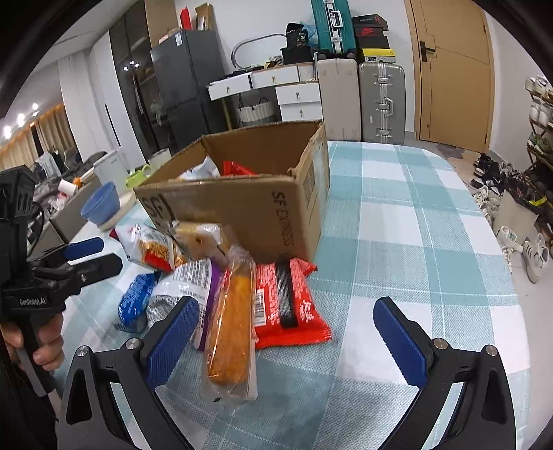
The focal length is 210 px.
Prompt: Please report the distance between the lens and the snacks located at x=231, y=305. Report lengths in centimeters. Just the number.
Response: 16.6

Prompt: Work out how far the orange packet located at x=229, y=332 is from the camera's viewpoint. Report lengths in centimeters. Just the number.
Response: 14.5

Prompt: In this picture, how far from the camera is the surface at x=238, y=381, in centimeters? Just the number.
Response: 11.9

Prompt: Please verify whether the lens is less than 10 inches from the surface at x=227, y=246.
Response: yes

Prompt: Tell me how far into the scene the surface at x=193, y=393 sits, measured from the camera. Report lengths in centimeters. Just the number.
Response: 14.7

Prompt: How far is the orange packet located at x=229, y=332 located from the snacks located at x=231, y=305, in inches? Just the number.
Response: 1.0

